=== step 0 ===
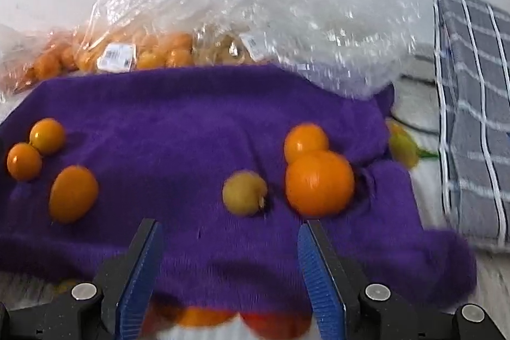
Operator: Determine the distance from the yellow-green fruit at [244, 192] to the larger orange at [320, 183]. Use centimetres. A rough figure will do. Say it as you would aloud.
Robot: Four centimetres.
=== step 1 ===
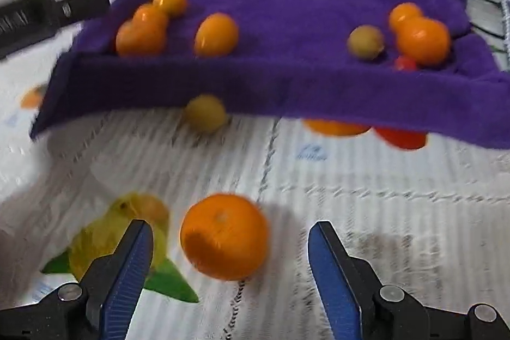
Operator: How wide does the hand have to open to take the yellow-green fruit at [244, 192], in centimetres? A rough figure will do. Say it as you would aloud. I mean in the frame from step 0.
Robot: Three centimetres.
